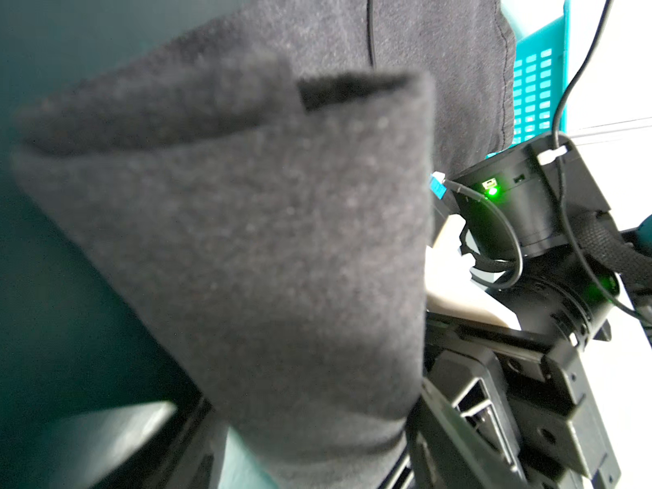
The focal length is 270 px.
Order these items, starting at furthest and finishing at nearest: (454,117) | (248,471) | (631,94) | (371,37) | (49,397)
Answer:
1. (631,94)
2. (454,117)
3. (371,37)
4. (248,471)
5. (49,397)

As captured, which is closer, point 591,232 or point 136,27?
point 136,27

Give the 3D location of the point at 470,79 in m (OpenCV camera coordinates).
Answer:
(0.124, -0.134, 0.237)

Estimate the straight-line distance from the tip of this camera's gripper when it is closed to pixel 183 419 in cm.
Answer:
4.3

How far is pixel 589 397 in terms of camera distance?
0.368 ft

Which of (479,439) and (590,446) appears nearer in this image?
(479,439)

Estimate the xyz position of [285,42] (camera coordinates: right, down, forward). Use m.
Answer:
(-0.015, -0.067, 0.095)

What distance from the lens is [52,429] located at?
0.060m

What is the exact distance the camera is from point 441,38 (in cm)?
19.0

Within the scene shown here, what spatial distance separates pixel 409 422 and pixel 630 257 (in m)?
0.140

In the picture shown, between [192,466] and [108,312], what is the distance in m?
0.044

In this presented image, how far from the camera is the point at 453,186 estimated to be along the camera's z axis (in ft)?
0.583

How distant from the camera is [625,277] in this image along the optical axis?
14.1 cm

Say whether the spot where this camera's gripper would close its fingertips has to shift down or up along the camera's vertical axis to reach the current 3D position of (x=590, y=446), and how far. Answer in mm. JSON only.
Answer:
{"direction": "down", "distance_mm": 25}

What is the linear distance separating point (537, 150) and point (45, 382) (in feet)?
0.706

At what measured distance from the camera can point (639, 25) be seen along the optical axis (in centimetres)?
39.9

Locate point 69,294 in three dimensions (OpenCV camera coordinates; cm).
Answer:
(-5.9, 1.1, 6.2)

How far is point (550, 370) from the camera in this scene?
110mm

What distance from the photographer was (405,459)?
12.6 cm

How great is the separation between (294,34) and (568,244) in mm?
168

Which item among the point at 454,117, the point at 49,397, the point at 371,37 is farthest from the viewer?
the point at 454,117

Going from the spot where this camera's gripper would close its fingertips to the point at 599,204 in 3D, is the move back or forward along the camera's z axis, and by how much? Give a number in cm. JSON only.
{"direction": "forward", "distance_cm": 4.8}

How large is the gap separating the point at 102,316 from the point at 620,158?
880 mm

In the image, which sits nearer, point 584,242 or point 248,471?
point 248,471

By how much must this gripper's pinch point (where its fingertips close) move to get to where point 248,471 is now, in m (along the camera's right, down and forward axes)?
(-0.026, 0.028, 0.004)

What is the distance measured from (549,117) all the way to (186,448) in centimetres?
41.6

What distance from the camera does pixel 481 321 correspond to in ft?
0.456
